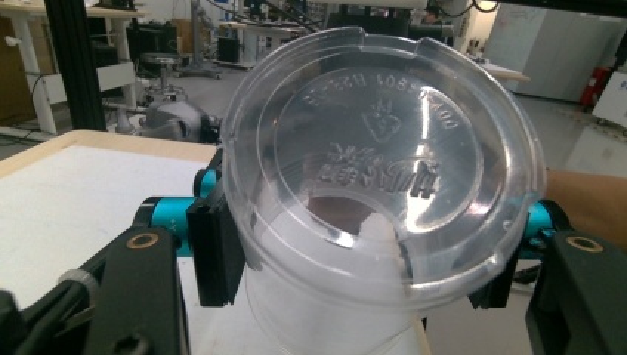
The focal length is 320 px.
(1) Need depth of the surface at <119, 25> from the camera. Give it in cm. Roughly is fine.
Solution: 251 centimeters
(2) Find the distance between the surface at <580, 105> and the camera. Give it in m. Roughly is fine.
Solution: 4.57 meters
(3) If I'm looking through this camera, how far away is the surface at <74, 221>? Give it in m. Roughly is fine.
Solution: 0.35 meters
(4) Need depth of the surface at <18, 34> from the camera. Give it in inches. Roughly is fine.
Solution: 67 inches
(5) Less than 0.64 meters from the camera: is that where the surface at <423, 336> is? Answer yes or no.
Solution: Yes
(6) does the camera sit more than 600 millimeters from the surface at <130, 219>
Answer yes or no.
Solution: No
